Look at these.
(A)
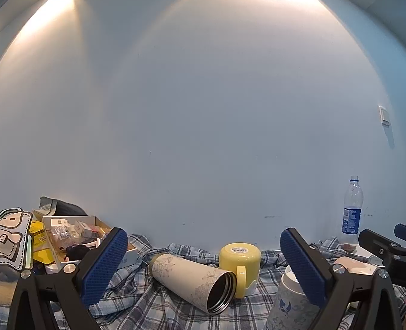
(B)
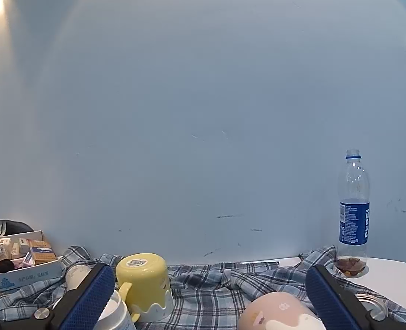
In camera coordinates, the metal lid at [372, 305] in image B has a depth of 155 mm.
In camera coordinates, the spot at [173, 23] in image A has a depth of 549 mm.
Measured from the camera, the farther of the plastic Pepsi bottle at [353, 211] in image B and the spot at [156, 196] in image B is the spot at [156, 196] in image B.
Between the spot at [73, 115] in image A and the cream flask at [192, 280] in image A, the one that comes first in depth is the cream flask at [192, 280] in image A.
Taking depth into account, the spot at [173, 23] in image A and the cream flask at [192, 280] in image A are 792 mm apart.
